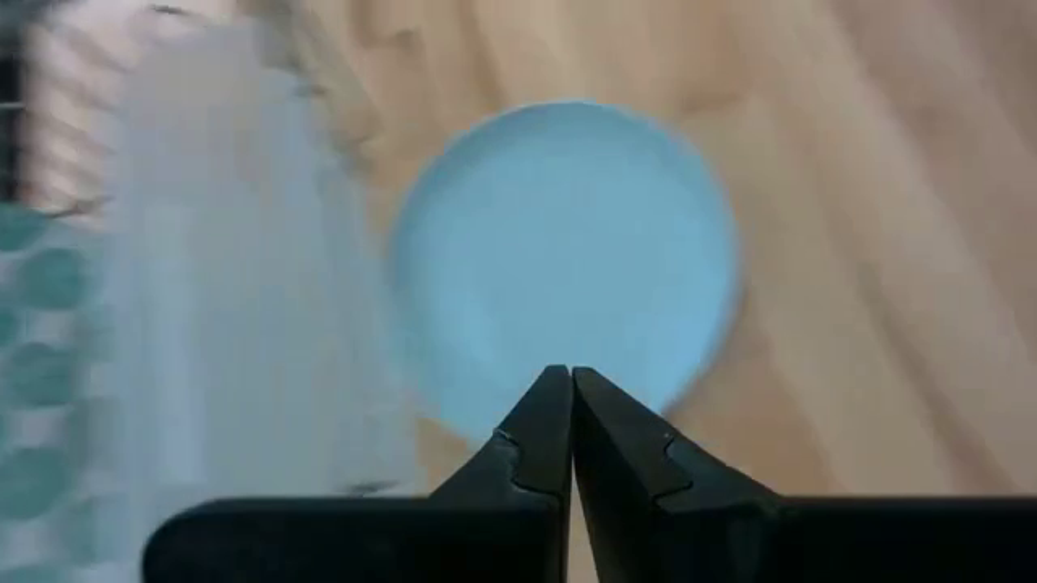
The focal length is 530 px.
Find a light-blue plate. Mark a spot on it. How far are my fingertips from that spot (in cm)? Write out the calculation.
Where the fingertips would meet: pixel (571, 388), depth ≈ 11.0 cm
Light-blue plate: pixel (563, 256), depth ≈ 28.3 cm
Forward = object depth - fingertip depth = 28.3 - 11.0 = 17.3 cm
Right of the fingertips ≈ 1.1 cm
Down from the fingertips ≈ -4.0 cm
Total distance = √(forward² + right² + down²) = √(17.3² + 1.1² + (-4.0)²) = 17.8 cm
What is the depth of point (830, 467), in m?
0.23
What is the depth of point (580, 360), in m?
0.27
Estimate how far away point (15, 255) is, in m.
0.27
